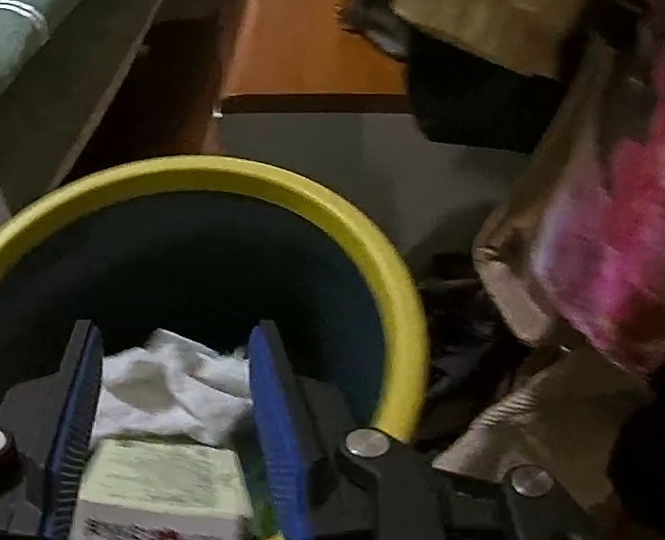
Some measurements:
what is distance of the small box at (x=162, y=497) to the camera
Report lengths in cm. 22.3
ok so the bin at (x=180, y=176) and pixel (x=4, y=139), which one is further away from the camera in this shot pixel (x=4, y=139)
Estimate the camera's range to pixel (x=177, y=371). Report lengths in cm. 30.7
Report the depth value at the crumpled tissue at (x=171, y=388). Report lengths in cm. 30.0
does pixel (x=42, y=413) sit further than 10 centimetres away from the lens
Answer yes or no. no
